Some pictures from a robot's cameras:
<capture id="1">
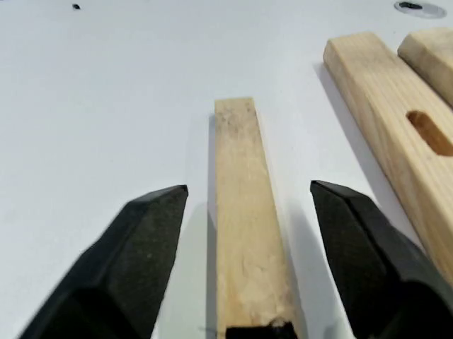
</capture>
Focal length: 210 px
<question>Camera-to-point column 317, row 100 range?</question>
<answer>about 181 millimeters</answer>
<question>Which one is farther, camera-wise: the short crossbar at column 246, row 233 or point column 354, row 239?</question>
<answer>the short crossbar at column 246, row 233</answer>
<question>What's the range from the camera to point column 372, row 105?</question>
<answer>about 136 millimeters</answer>
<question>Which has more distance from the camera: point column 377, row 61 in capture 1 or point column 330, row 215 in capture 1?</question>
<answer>point column 377, row 61 in capture 1</answer>
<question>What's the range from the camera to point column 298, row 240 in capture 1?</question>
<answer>about 112 millimeters</answer>
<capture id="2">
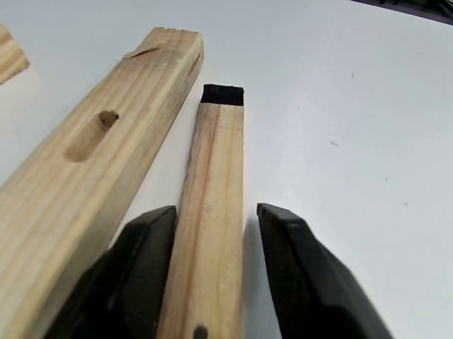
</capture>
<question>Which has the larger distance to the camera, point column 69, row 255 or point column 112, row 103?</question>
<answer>point column 112, row 103</answer>
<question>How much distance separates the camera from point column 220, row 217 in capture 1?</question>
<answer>about 93 millimeters</answer>
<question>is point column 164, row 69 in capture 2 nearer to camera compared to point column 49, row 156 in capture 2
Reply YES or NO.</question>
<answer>NO</answer>
